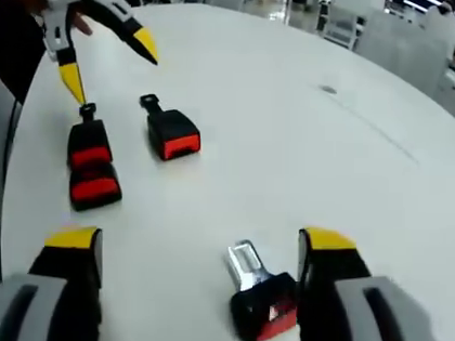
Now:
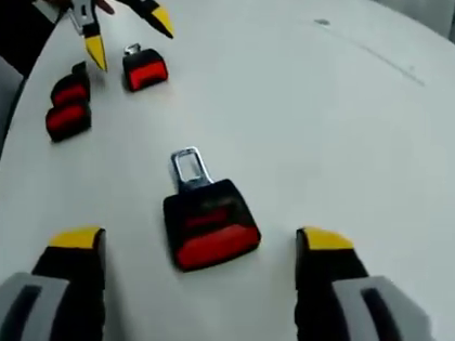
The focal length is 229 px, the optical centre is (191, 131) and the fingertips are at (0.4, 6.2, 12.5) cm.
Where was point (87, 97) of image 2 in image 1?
[110, 161]
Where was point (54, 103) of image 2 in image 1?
[73, 163]
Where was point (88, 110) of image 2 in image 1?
[116, 179]
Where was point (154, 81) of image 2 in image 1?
[184, 152]
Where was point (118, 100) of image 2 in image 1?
[146, 167]
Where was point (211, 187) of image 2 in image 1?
[272, 281]
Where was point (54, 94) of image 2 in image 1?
[72, 151]
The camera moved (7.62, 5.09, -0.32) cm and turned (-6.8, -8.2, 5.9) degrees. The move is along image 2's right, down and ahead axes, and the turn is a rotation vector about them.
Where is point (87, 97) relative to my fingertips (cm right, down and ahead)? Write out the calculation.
Same point in image 1: (110, 161)
Lens distortion: too large to triangulate
Estimated depth ≈ 26.1 cm
Right of the camera ≈ -12.9 cm
Down from the camera ≈ -4.1 cm
Offset = (right, down, depth) - fingertips = (-12.9, -4.1, 26.1) - (0.4, 6.2, 12.5) = (-13.3, -10.3, 13.6) cm
Would the fingertips close on that exact spot? no
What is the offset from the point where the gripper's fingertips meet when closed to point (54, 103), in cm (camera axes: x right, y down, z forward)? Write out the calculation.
Same point in image 1: (73, 163)
Lens distortion: too large to triangulate
Estimated depth ≈ 24.5 cm
Right of the camera ≈ -16.8 cm
Down from the camera ≈ -3.5 cm
Offset = (right, down, depth) - fingertips = (-16.8, -3.5, 24.5) - (0.4, 6.2, 12.5) = (-17.2, -9.7, 12.0) cm
Would the fingertips close on that exact spot? no
